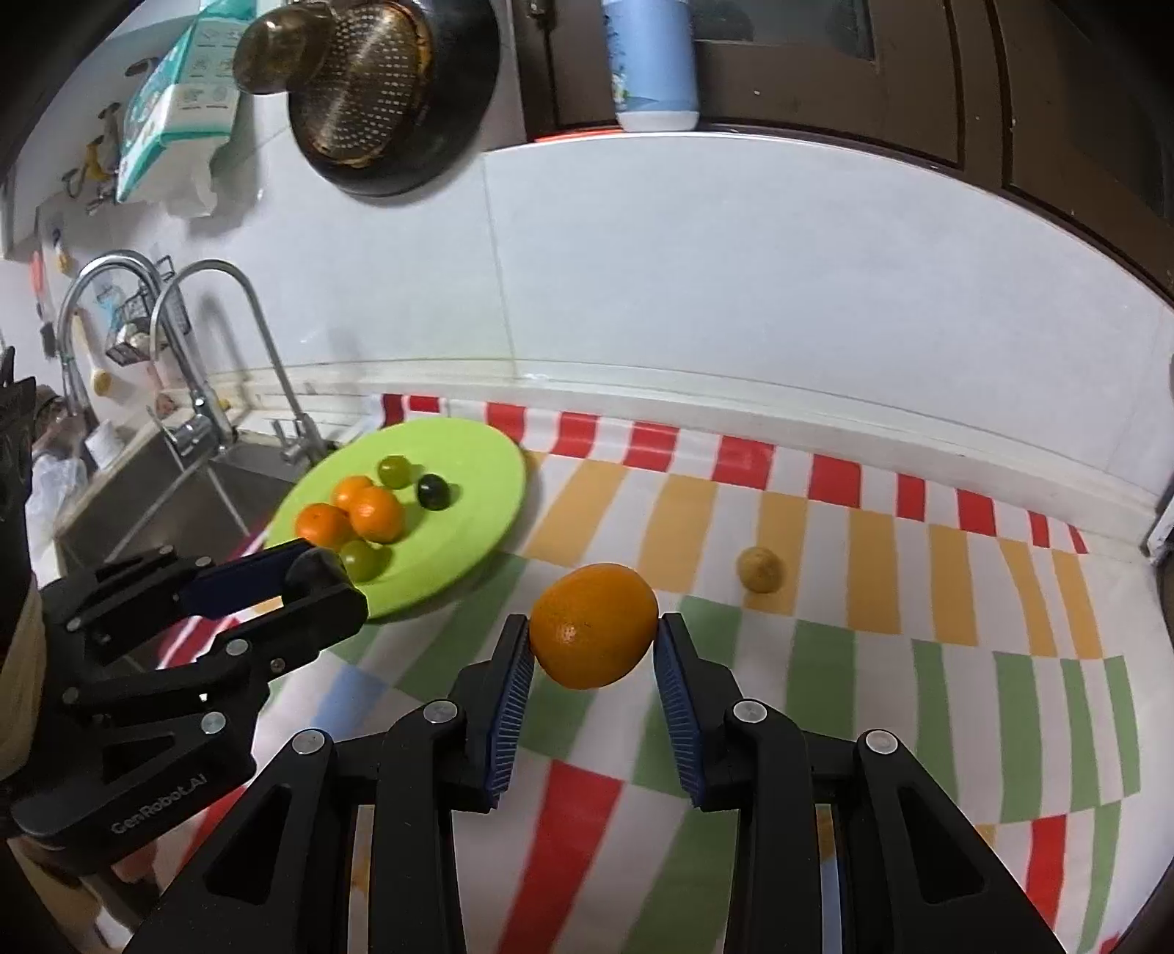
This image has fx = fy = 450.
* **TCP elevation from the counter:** 0.101 metres
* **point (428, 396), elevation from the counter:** 0.027 metres
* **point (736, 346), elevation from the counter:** 0.087 metres
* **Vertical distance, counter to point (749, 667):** 0.000 metres
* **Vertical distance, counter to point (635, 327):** 0.094 metres
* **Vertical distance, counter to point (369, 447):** 0.017 metres
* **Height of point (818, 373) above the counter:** 0.075 metres
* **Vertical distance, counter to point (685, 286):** 0.129 metres
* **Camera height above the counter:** 0.214 metres
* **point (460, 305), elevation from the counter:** 0.114 metres
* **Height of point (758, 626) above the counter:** 0.000 metres
